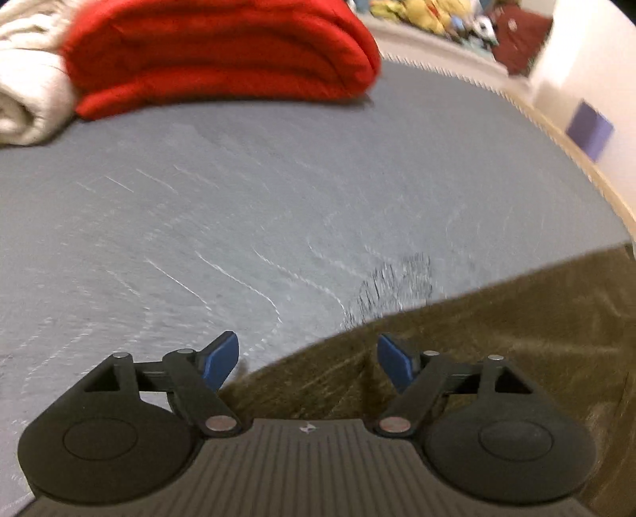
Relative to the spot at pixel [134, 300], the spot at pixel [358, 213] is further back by 10.4 cm.
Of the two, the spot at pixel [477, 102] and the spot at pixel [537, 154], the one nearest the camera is the spot at pixel [537, 154].
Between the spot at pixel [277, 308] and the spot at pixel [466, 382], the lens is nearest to the spot at pixel [466, 382].
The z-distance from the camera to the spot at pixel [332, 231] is 30.9 cm.
